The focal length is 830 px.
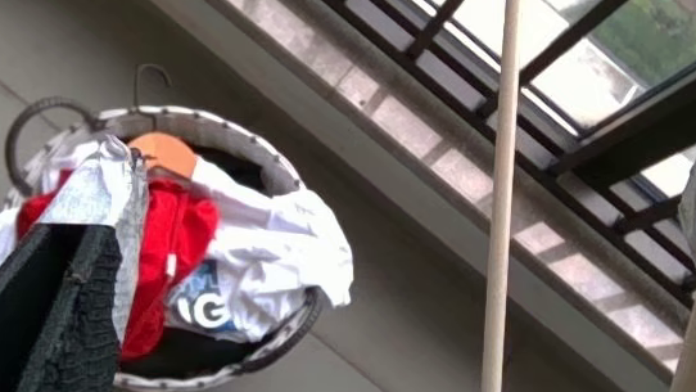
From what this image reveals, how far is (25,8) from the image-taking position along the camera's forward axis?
1.356m

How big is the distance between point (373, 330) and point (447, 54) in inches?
18.55

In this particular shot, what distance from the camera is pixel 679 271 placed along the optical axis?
1147 mm

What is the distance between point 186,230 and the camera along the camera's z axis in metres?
0.962

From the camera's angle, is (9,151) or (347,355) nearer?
(9,151)

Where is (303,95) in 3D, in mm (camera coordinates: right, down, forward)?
(-66, -148, 1238)

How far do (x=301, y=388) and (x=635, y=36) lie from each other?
72.8 centimetres

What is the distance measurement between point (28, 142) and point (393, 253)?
0.603 meters

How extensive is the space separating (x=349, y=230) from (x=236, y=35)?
1.219ft

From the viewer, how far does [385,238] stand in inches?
54.68

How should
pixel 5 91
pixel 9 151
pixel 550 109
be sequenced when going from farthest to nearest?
1. pixel 5 91
2. pixel 550 109
3. pixel 9 151

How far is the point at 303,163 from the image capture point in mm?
1397

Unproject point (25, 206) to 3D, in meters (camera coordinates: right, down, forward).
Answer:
(-0.359, 0.011, 0.932)

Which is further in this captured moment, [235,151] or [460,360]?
[460,360]

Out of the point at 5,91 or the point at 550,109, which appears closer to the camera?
the point at 550,109

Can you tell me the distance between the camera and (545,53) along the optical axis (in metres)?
0.970

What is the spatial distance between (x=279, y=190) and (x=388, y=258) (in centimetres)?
36.0

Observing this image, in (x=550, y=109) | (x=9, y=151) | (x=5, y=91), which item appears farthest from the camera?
(x=5, y=91)

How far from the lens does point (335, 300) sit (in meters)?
0.989

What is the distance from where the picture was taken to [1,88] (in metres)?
1.322

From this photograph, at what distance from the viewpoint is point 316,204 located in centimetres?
102.1

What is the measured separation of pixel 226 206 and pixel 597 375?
715 millimetres

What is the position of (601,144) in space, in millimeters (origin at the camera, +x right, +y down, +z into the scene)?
(318, -65, 1051)
